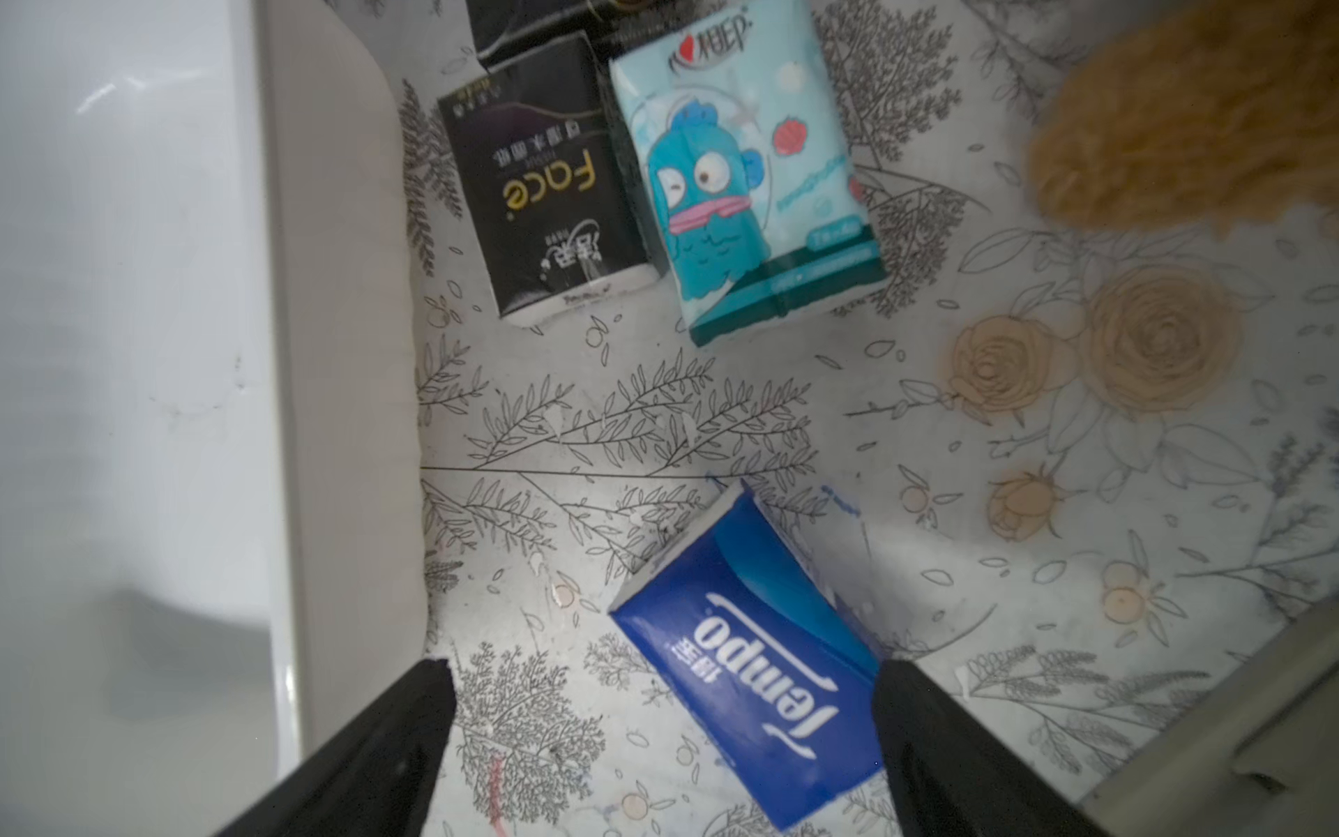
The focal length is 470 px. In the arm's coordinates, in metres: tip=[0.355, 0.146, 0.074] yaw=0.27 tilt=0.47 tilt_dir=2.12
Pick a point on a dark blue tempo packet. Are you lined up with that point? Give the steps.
Dark blue tempo packet: pixel (722, 612)
Where the gripper would land: (683, 615)
Error right in the image ≈ 0.011 m
Error up in the image ≈ 0.002 m
Image right, in the arm's axes = (cos(yaw), sin(yaw)) = (cos(0.27), sin(0.27)) = (0.964, 0.267)
Image up, in the arm's axes = (-sin(yaw), cos(yaw)) = (-0.267, 0.964)
Move = error right · image right + error up · image up = 0.011 · (0.964, 0.267) + 0.002 · (-0.267, 0.964) = (0.010, 0.005) m
Goal = tip + move = (0.355, 0.146) + (0.010, 0.005) = (0.365, 0.151) m
Distance to move = √(0.010² + 0.005²) = 0.011 m
Lined up (within 0.02 m)? 0.011 < 0.02, so yes
